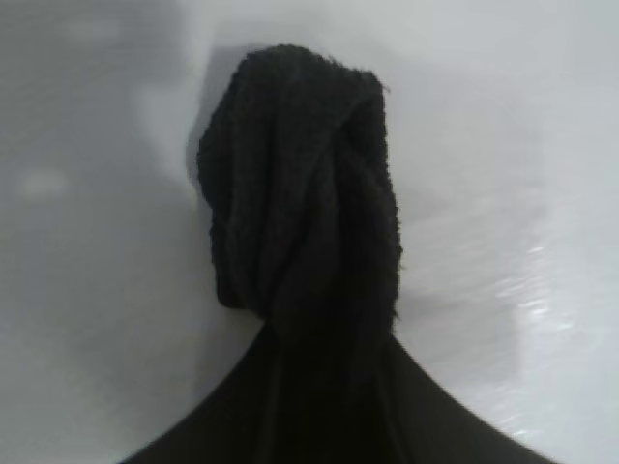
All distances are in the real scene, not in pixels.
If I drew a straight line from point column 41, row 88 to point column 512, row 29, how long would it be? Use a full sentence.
The distance separating point column 41, row 88 and point column 512, row 29 is roughly 0.116 metres.
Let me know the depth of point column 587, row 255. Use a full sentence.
Point column 587, row 255 sits 0.125 metres from the camera.
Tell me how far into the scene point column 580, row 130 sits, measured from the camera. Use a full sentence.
The distance from the camera to point column 580, row 130 comes out to 0.124 metres.
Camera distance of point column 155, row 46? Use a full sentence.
The distance from the camera to point column 155, row 46 comes out to 0.122 metres.
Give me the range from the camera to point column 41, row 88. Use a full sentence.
Along the camera's viewing axis, point column 41, row 88 is 0.122 metres out.
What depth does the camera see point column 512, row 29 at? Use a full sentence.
The distance from the camera to point column 512, row 29 is 0.123 metres.
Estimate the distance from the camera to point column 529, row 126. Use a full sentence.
The camera sees point column 529, row 126 at a depth of 0.124 metres.
